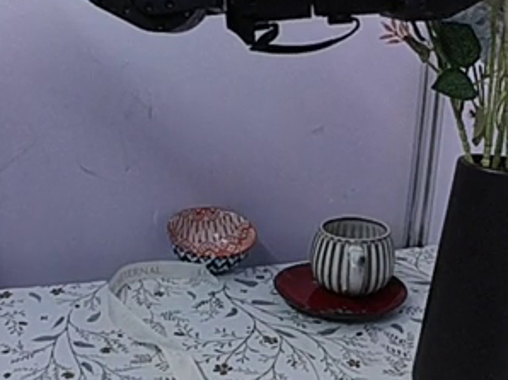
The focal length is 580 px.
If you cropped inward from the left edge of this photo, which would be cut off first, the striped cup or the black vase?
the striped cup

Tap the striped cup on its left side, camera view. Does the striped cup end up farther or closer, relative to the black vase?
closer

